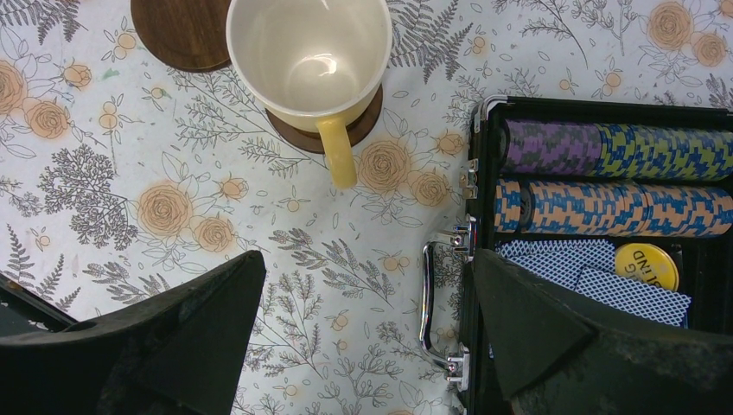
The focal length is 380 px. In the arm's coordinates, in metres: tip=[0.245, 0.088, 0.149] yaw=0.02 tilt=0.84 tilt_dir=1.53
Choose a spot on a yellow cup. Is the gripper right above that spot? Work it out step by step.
Yellow cup: at (309, 45)
Spot straight below the gripper: (357, 228)
Error right in the picture ≈ -0.035 m
Error up in the picture ≈ 0.134 m
Picture right, in the arm's axes = (cos(yaw), sin(yaw)) = (cos(0.02), sin(0.02)) = (1.000, 0.020)
Picture up, in the arm's axes = (-sin(yaw), cos(yaw)) = (-0.020, 1.000)
Move = error right · picture right + error up · picture up = -0.035 · (1.000, 0.020) + 0.134 · (-0.020, 1.000) = (-0.038, 0.133) m
New position = tip + move = (0.245, 0.088) + (-0.038, 0.133) = (0.207, 0.221) m
Distance to move = √((-0.038)² + 0.133²) = 0.138 m
Lined up (within 0.02 m)? 0.138 ≥ 0.02, so no
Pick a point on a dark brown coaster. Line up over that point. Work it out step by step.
Dark brown coaster: at (306, 140)
Spot straight below the gripper: (357, 228)
Error right in the picture ≈ -0.040 m
Error up in the picture ≈ 0.068 m
Picture right, in the arm's axes = (cos(yaw), sin(yaw)) = (cos(0.02), sin(0.02)) = (1.000, 0.020)
Picture up, in the arm's axes = (-sin(yaw), cos(yaw)) = (-0.020, 1.000)
Move = error right · picture right + error up · picture up = -0.040 · (1.000, 0.020) + 0.068 · (-0.020, 1.000) = (-0.041, 0.067) m
New position = tip + move = (0.245, 0.088) + (-0.041, 0.067) = (0.204, 0.155) m
Distance to move = √((-0.041)² + 0.067²) = 0.079 m
Lined up already (within 0.02 m)? 0.079 ≥ 0.02, so no
